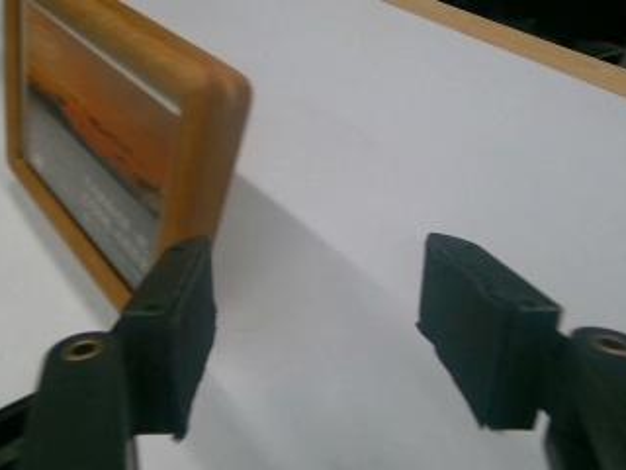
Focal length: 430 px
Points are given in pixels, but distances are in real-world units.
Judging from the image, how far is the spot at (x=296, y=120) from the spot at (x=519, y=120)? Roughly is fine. 17 centimeters.
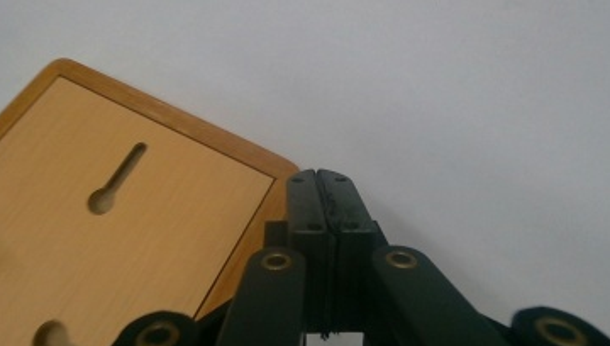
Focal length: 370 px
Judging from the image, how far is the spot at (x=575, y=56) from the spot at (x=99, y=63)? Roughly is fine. 23 centimeters.
